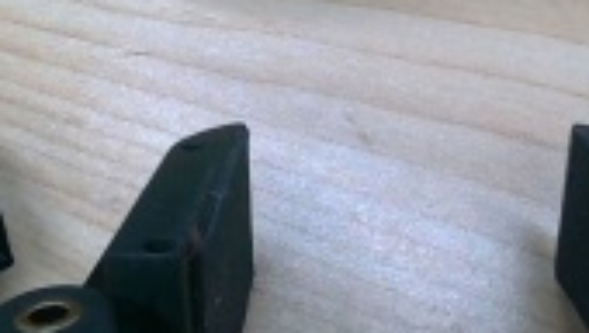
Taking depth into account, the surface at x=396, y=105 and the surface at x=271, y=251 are 3.2 cm apart.
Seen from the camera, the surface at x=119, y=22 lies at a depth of 13.5 cm.
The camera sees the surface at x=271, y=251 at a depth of 11.2 cm.
